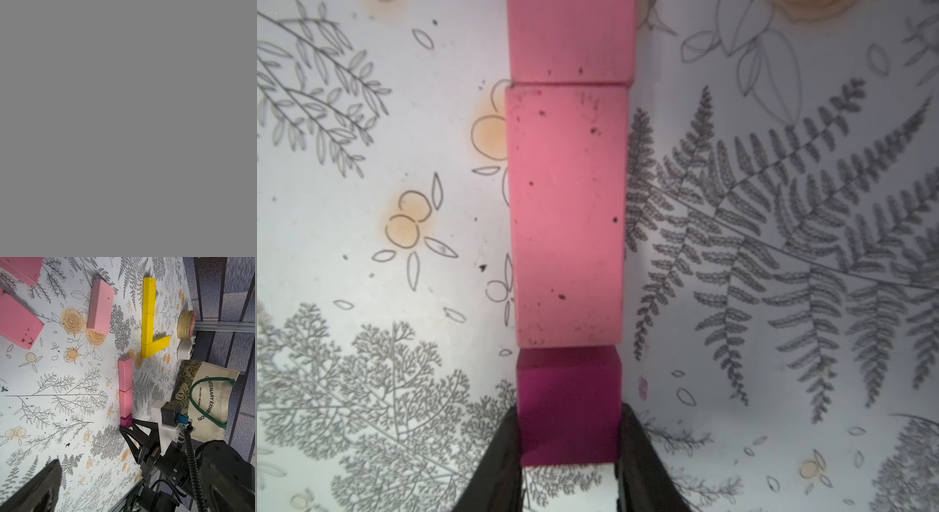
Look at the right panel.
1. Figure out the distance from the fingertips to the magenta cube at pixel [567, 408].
About 1.9 cm.
